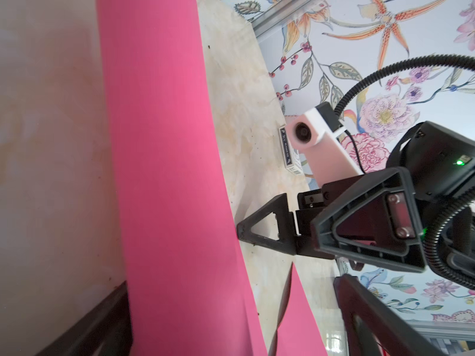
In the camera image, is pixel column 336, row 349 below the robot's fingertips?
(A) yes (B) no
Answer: A
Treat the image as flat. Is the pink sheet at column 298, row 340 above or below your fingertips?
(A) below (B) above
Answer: A
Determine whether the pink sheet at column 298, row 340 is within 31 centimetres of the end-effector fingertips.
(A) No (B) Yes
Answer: B
